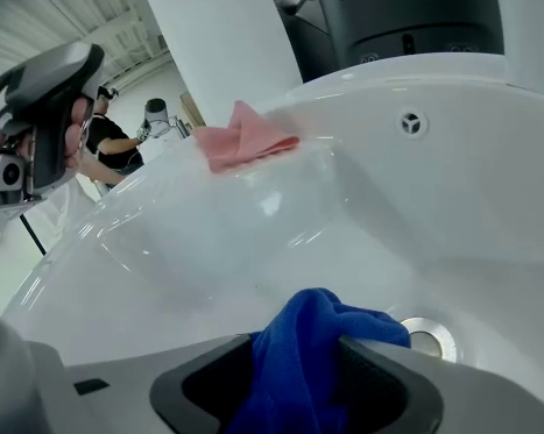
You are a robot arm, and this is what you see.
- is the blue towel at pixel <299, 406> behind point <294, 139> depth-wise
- no
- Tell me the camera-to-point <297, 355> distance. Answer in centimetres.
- Estimated at 7.1 centimeters.
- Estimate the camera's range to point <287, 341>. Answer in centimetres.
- Depth: 7.7 centimeters.
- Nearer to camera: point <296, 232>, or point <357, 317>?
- Closer: point <357, 317>
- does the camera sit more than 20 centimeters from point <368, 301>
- no
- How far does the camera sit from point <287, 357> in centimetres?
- About 7.1 centimeters.
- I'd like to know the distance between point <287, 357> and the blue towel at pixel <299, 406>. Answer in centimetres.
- Approximately 2.6 centimeters.
